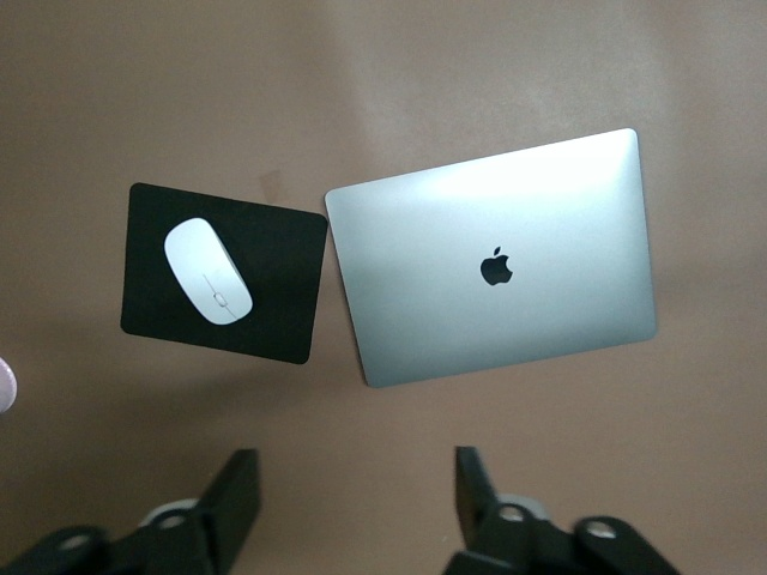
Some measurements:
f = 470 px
Right now, the laptop at (501,260) is 33.6 centimetres from the gripper tips.
